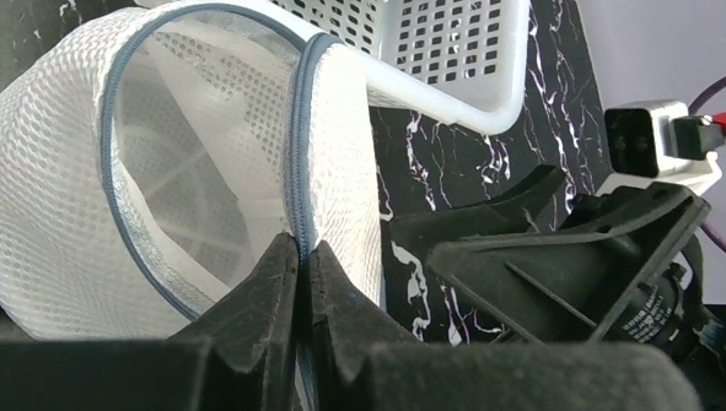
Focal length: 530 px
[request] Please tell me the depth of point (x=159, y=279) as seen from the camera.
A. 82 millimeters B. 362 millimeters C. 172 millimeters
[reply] C.
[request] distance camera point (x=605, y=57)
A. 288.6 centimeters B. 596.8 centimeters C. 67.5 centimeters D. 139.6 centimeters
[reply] C.
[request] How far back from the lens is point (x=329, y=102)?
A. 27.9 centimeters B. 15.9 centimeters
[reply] B.
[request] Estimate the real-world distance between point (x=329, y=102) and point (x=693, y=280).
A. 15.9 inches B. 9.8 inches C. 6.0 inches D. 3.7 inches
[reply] B.
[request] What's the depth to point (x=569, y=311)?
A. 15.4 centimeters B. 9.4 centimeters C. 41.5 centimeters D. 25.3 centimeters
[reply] D.
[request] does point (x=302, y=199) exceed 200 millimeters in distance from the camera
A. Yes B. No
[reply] B.
